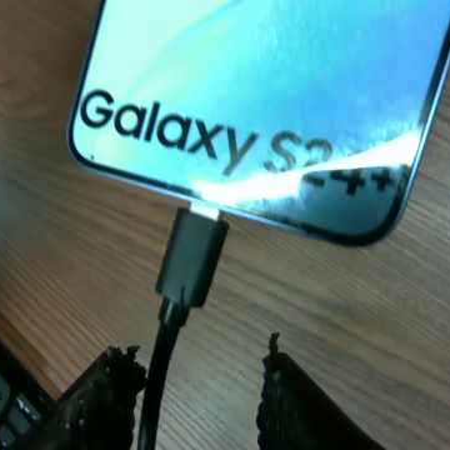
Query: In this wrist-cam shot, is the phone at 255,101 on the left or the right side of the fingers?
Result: Right.
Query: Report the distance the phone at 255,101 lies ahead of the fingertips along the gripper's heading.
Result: About 1.3 cm.
